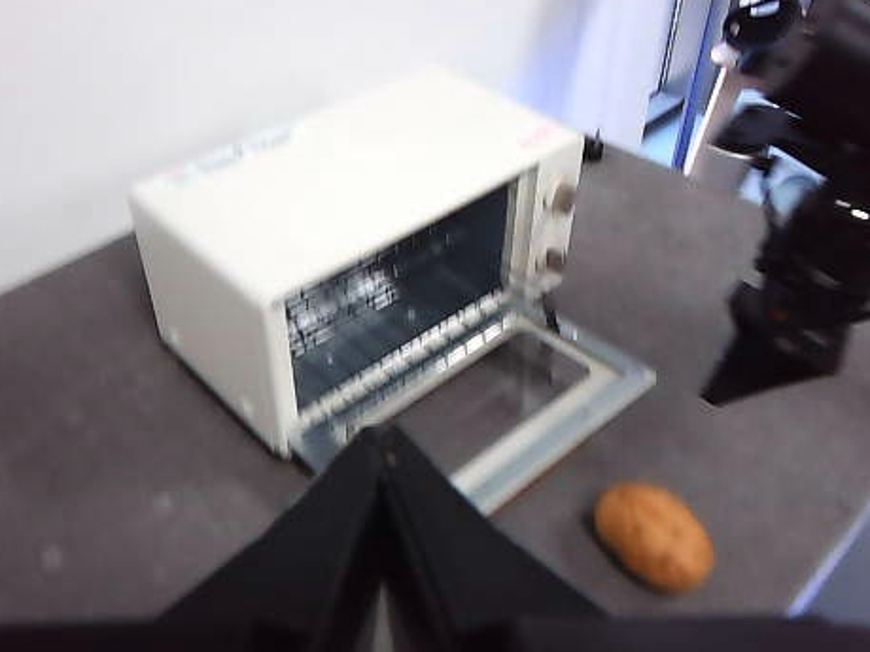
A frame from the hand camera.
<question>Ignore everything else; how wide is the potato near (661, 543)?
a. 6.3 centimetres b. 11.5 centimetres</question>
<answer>a</answer>
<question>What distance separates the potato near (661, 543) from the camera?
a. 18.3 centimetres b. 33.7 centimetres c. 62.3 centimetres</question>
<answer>c</answer>
